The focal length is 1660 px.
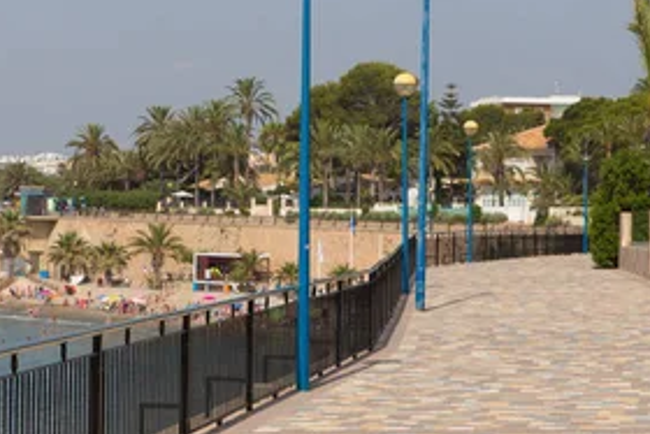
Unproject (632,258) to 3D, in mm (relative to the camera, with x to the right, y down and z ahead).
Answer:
(8534, 1159, 46013)

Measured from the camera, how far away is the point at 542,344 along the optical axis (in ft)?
77.3

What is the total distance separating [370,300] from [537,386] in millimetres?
5085

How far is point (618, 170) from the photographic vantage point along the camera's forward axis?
173 ft

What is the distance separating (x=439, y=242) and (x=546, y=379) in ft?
129

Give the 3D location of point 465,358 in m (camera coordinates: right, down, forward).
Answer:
(1.82, 1.84, 21.56)

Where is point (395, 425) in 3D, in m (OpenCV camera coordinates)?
(0.64, 1.90, 15.08)

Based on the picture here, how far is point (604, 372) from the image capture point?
64.9ft

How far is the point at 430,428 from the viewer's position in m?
14.9

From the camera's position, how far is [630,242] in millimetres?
47319

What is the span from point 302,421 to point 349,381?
141 inches

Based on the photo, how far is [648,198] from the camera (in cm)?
4861

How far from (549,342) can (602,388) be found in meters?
5.88

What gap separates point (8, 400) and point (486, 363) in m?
11.5

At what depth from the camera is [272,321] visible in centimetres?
1734

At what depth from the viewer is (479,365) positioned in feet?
67.8

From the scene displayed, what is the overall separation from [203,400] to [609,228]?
36.5 m

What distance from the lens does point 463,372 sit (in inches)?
781
